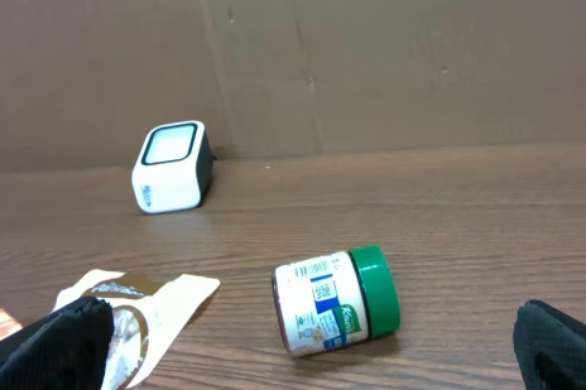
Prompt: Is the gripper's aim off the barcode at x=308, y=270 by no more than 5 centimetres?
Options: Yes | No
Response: No

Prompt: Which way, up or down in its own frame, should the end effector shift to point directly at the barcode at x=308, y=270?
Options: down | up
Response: down

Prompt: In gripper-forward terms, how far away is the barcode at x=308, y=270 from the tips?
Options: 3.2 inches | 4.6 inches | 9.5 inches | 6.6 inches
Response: 6.6 inches

